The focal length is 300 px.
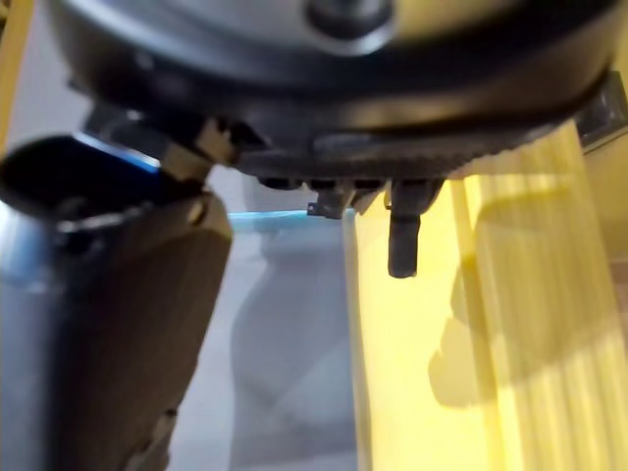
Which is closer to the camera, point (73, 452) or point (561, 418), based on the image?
point (73, 452)

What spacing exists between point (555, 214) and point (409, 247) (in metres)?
0.050

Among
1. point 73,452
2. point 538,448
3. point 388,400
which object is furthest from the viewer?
point 388,400

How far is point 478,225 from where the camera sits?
4.10 inches

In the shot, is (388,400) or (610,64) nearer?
(610,64)

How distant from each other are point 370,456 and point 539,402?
0.195m

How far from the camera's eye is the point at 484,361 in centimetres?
10.4

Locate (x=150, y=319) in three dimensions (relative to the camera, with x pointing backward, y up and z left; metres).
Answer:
(-0.054, -0.014, 0.031)

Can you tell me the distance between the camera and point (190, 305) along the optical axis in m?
0.064

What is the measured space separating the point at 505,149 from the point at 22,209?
87 millimetres

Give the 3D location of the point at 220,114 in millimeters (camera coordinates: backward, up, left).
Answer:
(-53, 22, 18)

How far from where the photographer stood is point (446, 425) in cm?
13.4

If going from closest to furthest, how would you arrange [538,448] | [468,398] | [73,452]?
[73,452]
[538,448]
[468,398]

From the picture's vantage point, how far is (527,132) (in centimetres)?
5.9

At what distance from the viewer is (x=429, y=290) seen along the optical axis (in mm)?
143

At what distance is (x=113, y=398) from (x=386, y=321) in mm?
184

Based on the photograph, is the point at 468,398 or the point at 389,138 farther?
the point at 468,398

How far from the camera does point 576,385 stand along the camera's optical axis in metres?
0.093

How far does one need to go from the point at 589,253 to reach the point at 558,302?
20 millimetres

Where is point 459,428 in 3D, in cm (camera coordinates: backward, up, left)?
(-12.5, -7.8, -5.8)

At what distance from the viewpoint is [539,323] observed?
98 millimetres

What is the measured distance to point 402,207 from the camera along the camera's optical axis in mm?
105
